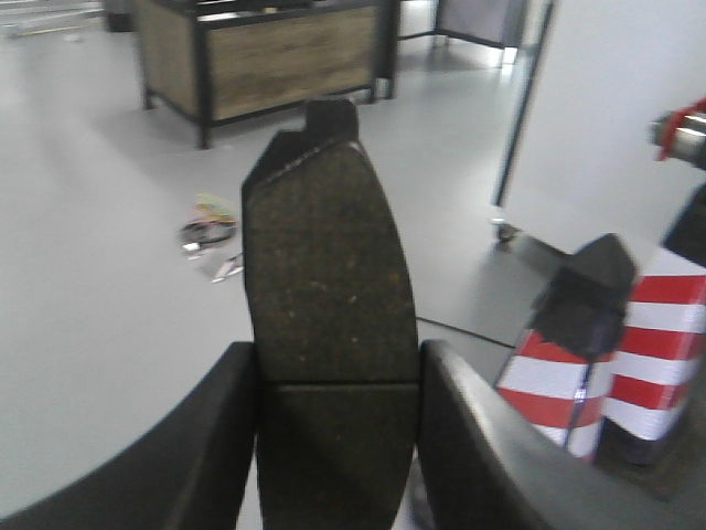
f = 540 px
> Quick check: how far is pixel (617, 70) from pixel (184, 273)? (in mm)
1436 mm
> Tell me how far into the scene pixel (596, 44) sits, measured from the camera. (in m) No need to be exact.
1.49 m
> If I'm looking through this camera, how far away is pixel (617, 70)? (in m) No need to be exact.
1.47 m
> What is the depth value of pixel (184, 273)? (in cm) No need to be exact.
184 cm
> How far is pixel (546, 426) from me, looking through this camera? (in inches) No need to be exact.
37 in
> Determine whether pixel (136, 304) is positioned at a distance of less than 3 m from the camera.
Yes
